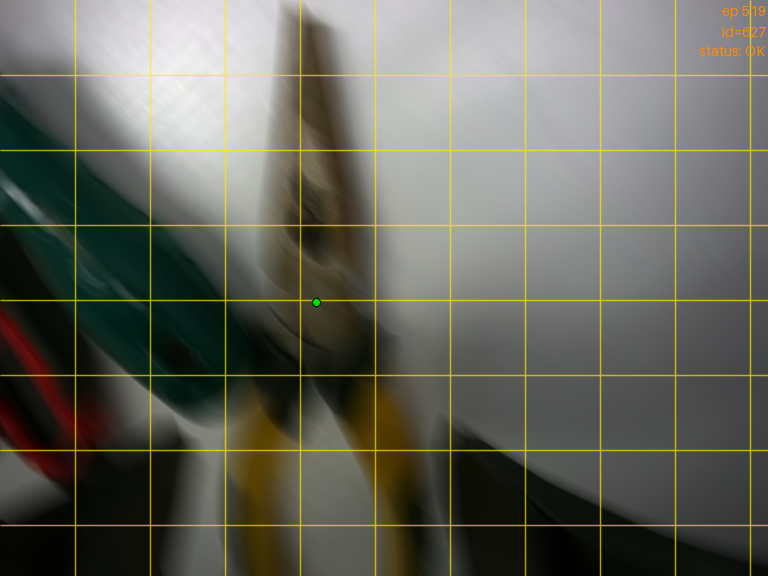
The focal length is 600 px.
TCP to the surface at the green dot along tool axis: 2cm.
